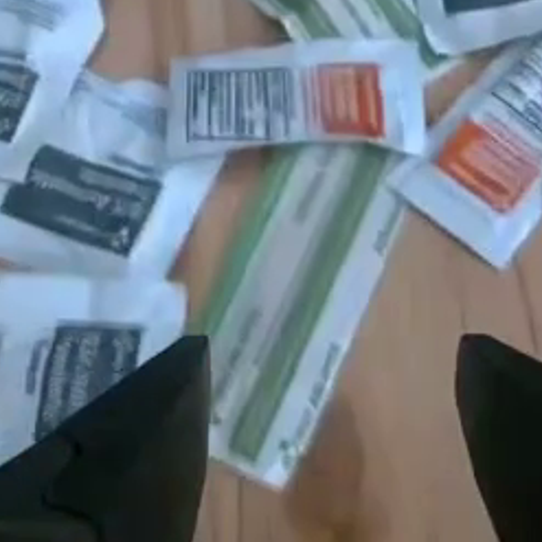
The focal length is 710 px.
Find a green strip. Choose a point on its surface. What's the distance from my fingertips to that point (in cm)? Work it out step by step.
Where the fingertips would meet: at (342, 357), depth ≈ 10.9 cm
Green strip: at (310, 297), depth ≈ 15.6 cm
Ahead = object depth − fingertip depth = 15.6 − 10.9 = 4.7 cm
Right of the fingertips ≈ -0.2 cm
Down from the fingertips ≈ -0.5 cm
Distance = √(ahead² + right² + down²) = √(4.7² + (-0.2)² + (-0.5)²) = 4.7 cm
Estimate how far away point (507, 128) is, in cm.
16.7
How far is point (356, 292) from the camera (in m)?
0.16
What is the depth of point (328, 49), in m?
0.18
